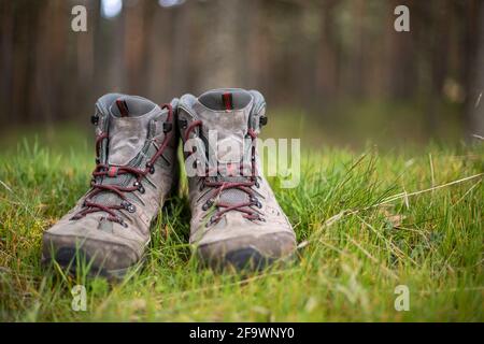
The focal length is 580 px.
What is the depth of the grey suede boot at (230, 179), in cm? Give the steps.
Edge pixels: (216, 89), (248, 270)
Actual size ≈ 20.7 cm
Size in pixels = √((248 - 216)² + (270 - 89)²) = 184 px
Depth = focal length × actual size / size in pixels = 580 × 20.7 / 184 = 65.2 cm
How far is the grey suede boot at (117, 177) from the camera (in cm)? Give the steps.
Edge pixels: (142, 96), (71, 271)
Actual size ≈ 21.0 cm
Size in pixels = √((142 - 71)² + (271 - 96)²) = 189 px
Depth = focal length × actual size / size in pixels = 580 × 21.0 / 189 = 64.4 cm
